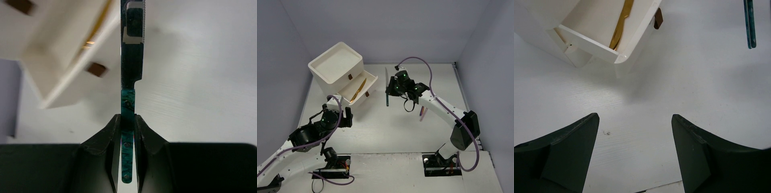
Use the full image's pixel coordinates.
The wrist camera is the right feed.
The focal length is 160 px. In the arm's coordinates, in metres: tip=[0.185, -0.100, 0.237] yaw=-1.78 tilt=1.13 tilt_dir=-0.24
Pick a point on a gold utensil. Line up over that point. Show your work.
Gold utensil: at (620, 28)
Spot straight below the gripper: (632, 130)
Gap right in the picture ≈ -0.029 m
Gap up in the picture ≈ 0.202 m
Picture right, in the arm's axes = (cos(yaw), sin(yaw)) = (cos(-1.78), sin(-1.78)) = (-0.208, -0.978)
Picture up, in the arm's axes = (-sin(yaw), cos(yaw)) = (0.978, -0.208)
Move = gap right × picture right + gap up × picture up = -0.029 × (-0.208, -0.978) + 0.202 × (0.978, -0.208) = (0.204, -0.014) m
Goal = tip + move = (0.185, -0.100) + (0.204, -0.014) = (0.389, -0.114) m
Length of the move = √(0.204² + (-0.014)²) = 0.204 m
Lined up before the move (within 0.02 m)? 0.204 ≥ 0.02, so no
